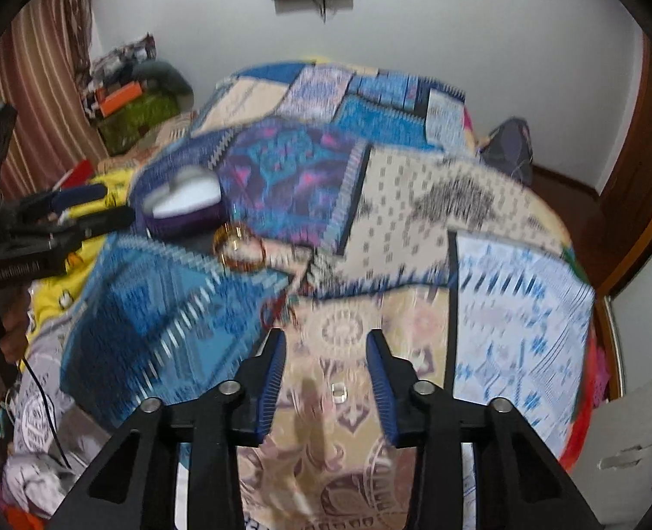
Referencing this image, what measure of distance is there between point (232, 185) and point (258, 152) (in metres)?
0.061

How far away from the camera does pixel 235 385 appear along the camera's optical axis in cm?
7.4

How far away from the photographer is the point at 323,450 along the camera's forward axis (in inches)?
5.11

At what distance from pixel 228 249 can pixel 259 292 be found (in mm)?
64

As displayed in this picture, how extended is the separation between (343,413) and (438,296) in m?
0.096

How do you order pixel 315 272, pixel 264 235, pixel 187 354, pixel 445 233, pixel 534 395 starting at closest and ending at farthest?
pixel 534 395, pixel 187 354, pixel 445 233, pixel 315 272, pixel 264 235

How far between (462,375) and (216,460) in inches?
5.62

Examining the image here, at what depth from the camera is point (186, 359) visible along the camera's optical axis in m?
0.165

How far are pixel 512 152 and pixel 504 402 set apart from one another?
149.0cm

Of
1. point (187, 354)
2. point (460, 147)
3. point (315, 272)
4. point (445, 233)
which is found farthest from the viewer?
point (460, 147)

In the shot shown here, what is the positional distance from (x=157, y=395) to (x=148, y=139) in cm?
130.7

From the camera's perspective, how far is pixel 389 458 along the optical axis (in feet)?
0.388

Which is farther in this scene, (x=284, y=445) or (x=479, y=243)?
(x=479, y=243)

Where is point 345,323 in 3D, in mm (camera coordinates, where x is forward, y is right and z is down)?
(191, 14, 42)

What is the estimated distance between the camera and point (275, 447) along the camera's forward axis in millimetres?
133

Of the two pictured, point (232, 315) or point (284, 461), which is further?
point (232, 315)

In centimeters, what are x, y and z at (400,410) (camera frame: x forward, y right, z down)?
(6.8, 2.2, 4.3)

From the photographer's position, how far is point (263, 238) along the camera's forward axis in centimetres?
25.6

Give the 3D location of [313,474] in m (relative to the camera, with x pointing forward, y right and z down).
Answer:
(0.121, -0.007, 0.122)

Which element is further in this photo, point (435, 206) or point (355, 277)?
point (435, 206)

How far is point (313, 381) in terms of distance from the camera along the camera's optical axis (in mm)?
158

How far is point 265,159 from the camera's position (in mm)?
322

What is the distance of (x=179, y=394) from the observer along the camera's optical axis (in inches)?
5.73
